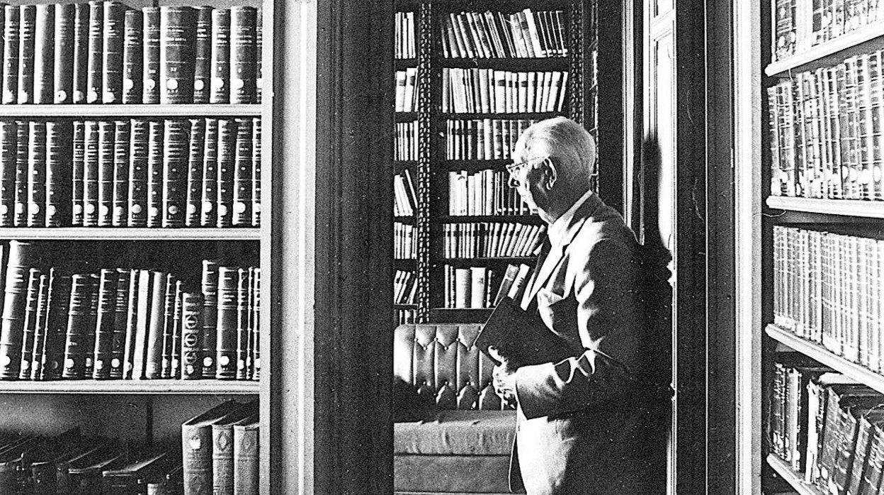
From where the picture was taken, the cushion is about 4.06 metres away.
The distance between the lens and the leather-bound book at (210, 316) is 3.02 metres.
The distance from the camera to the dark book cover at (227, 323) is 3.00 metres.
